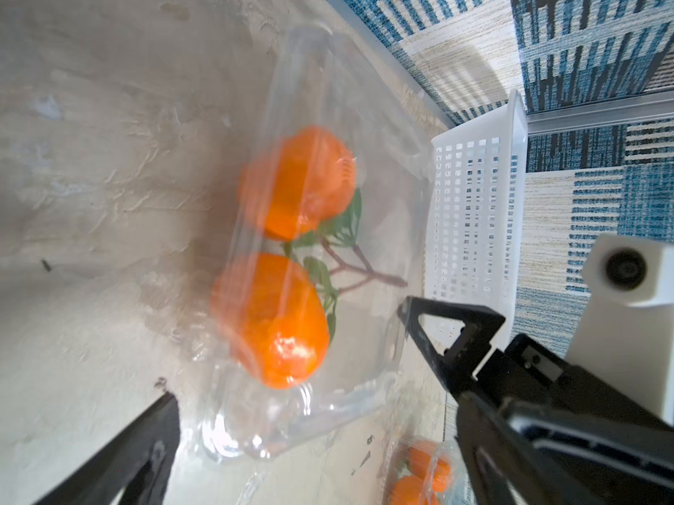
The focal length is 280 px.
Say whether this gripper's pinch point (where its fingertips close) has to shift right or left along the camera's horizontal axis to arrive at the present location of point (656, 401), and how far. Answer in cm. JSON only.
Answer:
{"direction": "right", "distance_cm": 16.2}

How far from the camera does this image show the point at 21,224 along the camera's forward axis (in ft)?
0.300

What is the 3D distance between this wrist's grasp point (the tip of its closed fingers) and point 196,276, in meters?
0.092

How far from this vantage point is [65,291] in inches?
4.04

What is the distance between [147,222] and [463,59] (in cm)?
42.0

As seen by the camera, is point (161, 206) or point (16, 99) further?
point (161, 206)

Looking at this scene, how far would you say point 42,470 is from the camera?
101 millimetres

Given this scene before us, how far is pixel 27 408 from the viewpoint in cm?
9.7

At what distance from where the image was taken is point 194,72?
13.6cm

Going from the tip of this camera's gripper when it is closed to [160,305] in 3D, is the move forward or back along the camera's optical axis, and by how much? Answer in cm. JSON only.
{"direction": "forward", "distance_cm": 3.5}

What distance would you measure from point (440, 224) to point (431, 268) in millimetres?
64

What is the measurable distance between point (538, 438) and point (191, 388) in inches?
6.16

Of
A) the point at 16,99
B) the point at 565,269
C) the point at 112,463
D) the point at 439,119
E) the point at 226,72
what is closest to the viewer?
the point at 112,463

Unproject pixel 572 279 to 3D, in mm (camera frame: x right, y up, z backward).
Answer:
(435, -46, -552)

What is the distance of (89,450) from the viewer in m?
0.113

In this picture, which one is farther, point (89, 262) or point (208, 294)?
point (208, 294)

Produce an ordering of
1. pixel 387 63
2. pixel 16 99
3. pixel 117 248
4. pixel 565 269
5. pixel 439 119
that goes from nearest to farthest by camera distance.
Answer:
pixel 16 99 < pixel 117 248 < pixel 387 63 < pixel 439 119 < pixel 565 269

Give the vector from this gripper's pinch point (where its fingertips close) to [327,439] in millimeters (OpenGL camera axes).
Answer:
(-4, -112, -165)

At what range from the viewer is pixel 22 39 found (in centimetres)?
8.7

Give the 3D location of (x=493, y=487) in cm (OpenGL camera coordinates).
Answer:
(4.5, -6.4, -8.6)

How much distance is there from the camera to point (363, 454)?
326 millimetres

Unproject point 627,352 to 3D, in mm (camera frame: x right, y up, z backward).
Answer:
(154, -49, -161)

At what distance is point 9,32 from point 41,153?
0.036 metres

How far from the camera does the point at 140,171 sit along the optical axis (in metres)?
0.120

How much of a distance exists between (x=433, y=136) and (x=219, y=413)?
42.9cm

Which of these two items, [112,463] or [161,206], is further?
[161,206]

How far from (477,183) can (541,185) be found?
30.9 cm
